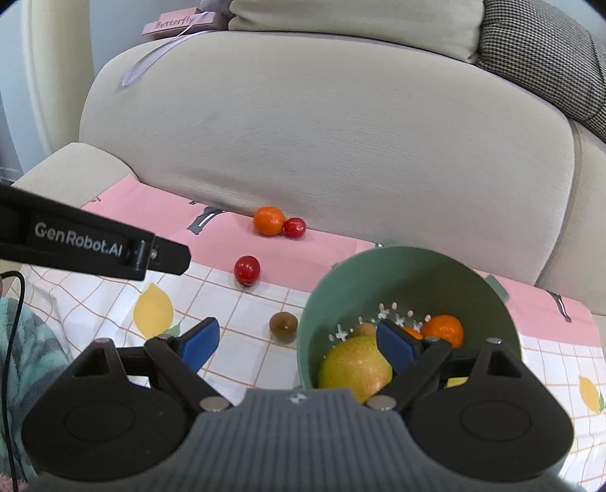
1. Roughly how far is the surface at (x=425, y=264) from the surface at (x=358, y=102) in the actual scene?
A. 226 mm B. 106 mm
A
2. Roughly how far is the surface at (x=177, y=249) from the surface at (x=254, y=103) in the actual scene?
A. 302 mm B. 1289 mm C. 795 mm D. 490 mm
A
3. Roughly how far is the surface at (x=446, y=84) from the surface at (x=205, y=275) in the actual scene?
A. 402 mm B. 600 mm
A
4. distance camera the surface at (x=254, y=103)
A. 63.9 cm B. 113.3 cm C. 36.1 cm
C
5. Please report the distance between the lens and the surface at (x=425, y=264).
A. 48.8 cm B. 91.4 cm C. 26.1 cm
C
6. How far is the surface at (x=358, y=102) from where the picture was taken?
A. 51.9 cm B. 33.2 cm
B
